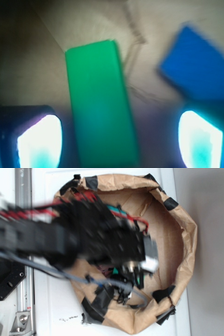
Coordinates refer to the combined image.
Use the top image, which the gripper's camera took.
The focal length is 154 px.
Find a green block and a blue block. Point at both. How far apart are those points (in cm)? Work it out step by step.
Green block: at (100, 101), depth ≈ 7.7 cm
Blue block: at (204, 70), depth ≈ 8.1 cm
Gap across the image ≈ 5.8 cm
Depth gap = 8.1 - 7.7 = 0.4 cm
Straight-line distance = √(gap across the image² + depth gap²) = √(5.8² + 0.4²) = 5.8 cm
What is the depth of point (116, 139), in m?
0.073
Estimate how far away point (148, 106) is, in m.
0.092
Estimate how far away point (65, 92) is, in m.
0.098
